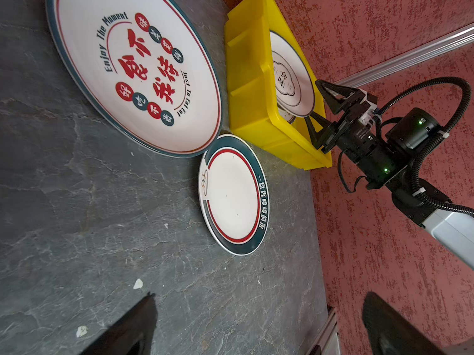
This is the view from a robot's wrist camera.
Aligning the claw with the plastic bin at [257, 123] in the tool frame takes 0.001 metres left and 0.018 metres up.
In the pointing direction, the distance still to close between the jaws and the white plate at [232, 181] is 0.254 metres.
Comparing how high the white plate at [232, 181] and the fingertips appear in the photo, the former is higher.
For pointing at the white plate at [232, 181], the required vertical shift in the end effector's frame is down.
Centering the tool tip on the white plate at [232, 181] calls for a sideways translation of 0.043 metres left.
